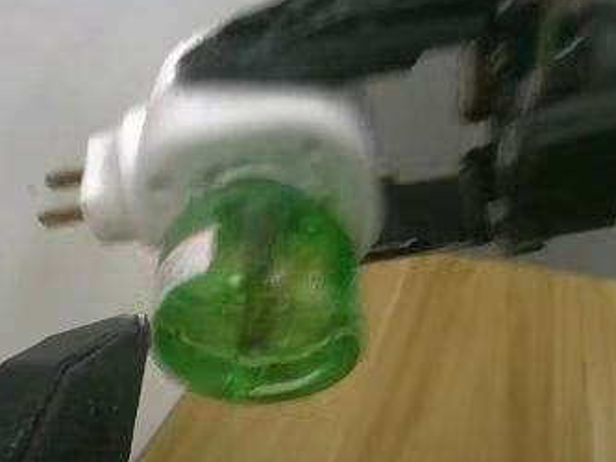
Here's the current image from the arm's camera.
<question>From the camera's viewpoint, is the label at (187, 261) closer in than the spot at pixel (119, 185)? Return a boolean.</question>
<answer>True</answer>
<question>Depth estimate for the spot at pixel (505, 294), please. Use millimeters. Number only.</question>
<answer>559</answer>
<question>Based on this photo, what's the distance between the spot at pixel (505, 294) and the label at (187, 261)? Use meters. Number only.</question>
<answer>0.472</answer>
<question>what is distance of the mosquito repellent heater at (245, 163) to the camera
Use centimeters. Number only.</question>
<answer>13.4</answer>
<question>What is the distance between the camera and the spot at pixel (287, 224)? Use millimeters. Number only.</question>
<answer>128</answer>
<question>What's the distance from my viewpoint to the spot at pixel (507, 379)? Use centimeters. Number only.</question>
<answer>46.9</answer>
